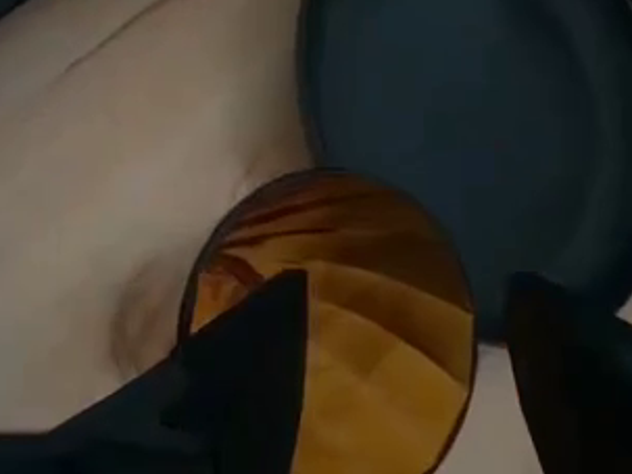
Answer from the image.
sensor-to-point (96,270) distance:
25.5 cm
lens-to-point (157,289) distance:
26.6 cm
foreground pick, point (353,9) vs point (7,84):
Point (7,84)
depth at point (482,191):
34.5 cm
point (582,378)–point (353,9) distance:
26.7 cm
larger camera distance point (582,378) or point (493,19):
Point (493,19)
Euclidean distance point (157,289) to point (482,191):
17.3 cm
